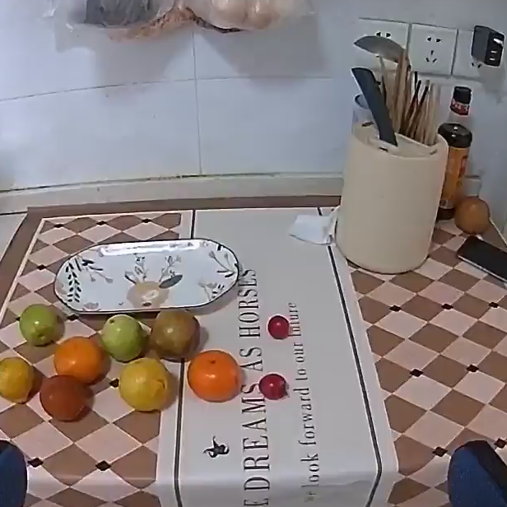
Operator: Split the photo with one vertical cut so the orange at column 213, row 375 and the phone at column 500, row 266 land in different parts: is the phone at column 500, row 266 in the right or left part?
Robot: Right.
Operator: If you traced a finger across the picture starting from its right side, would it hit the phone at column 500, row 266 after the orange at column 213, row 375?
Robot: No.
